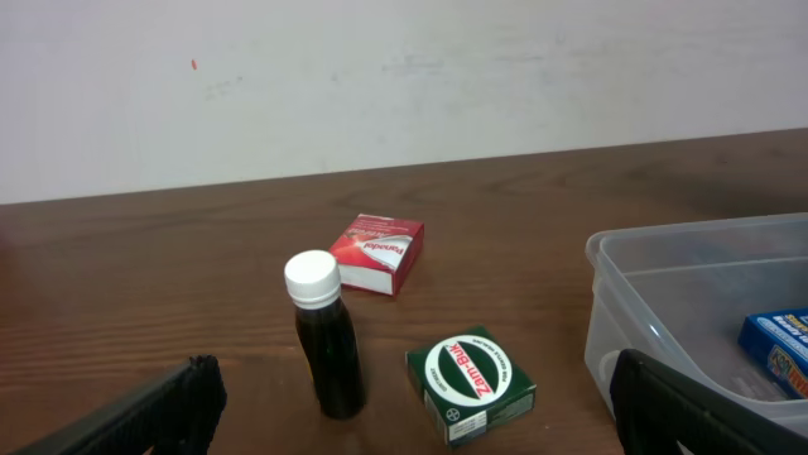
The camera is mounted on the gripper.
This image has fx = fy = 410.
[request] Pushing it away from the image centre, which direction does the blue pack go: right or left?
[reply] right
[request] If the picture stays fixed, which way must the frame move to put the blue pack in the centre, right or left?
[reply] right
